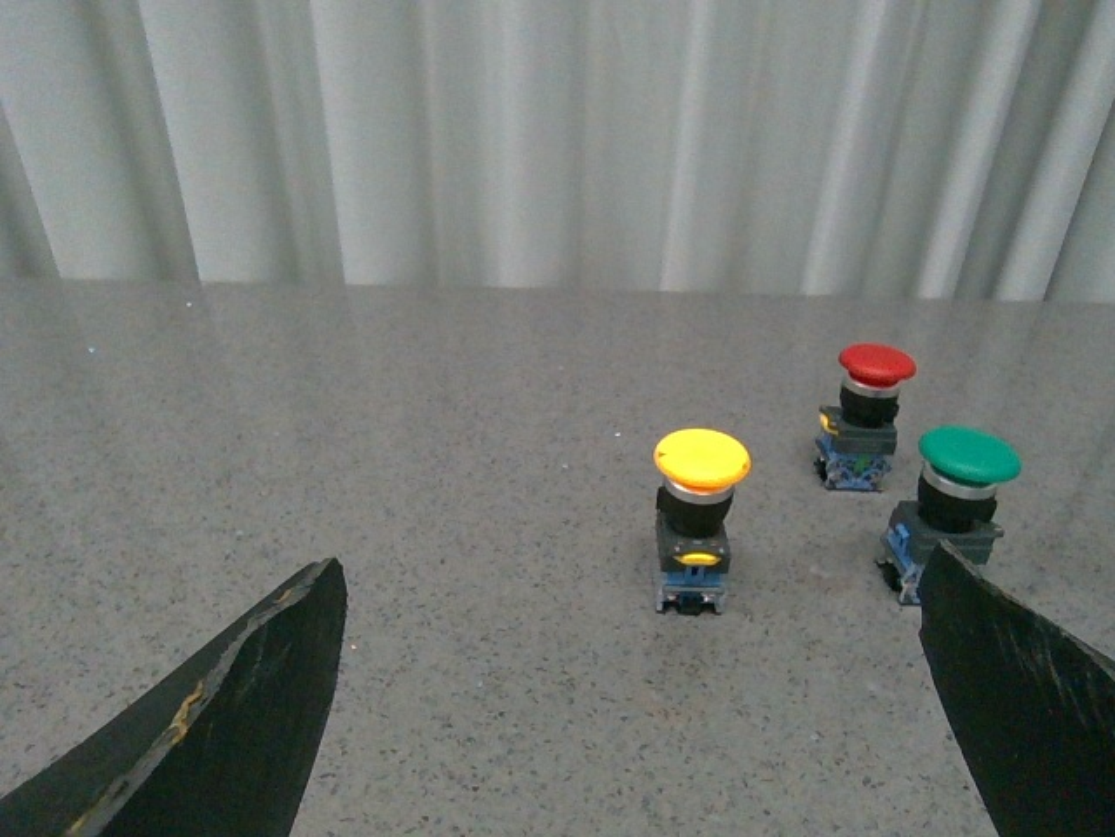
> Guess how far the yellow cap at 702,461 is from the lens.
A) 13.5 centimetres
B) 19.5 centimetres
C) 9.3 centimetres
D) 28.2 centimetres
D)
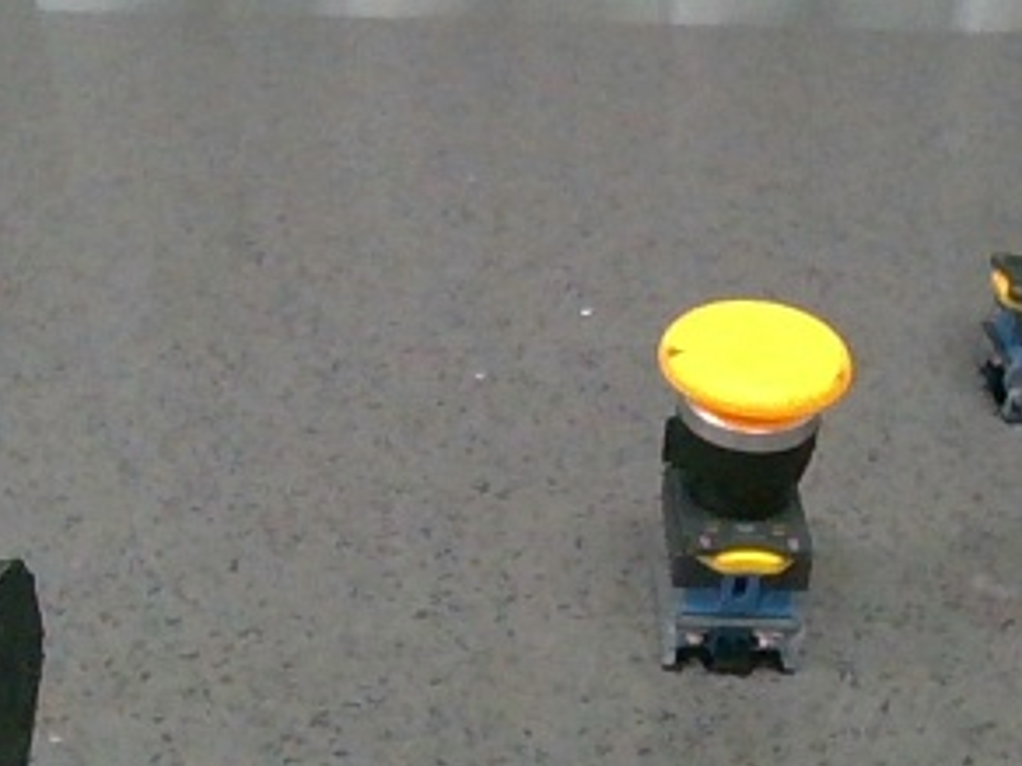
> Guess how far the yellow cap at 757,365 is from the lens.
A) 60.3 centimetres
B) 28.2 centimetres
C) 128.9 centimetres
B)
